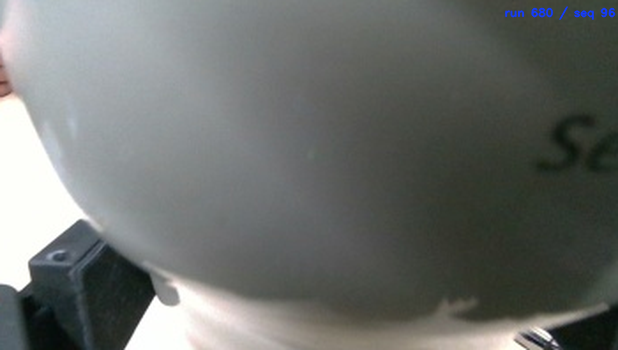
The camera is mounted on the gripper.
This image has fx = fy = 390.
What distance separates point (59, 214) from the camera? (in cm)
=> 24.0 cm
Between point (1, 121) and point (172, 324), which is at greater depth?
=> point (1, 121)
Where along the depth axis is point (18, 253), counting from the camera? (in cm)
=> 21.3 cm
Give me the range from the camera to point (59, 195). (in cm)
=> 25.7 cm
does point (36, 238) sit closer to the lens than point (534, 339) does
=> no
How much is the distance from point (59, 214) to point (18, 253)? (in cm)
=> 3.4 cm
